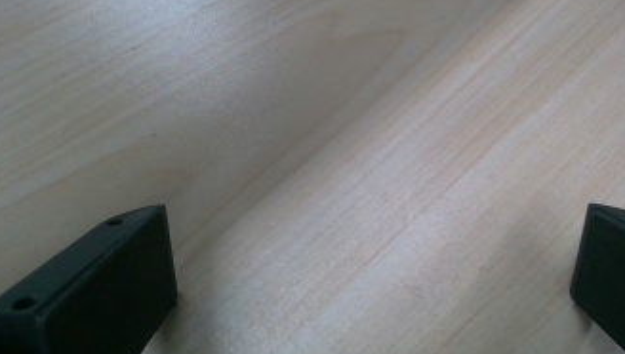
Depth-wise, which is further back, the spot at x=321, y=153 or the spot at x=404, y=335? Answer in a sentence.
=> Out of the spot at x=321, y=153 and the spot at x=404, y=335, the one further from the camera is the spot at x=321, y=153.
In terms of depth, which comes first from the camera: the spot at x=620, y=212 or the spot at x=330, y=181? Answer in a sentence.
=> Of the spot at x=620, y=212 and the spot at x=330, y=181, nearest the camera position is the spot at x=620, y=212.
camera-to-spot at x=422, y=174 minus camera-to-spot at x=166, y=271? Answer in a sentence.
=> Along the depth axis, the spot at x=422, y=174 lies beyond the spot at x=166, y=271 by 3.9 cm.
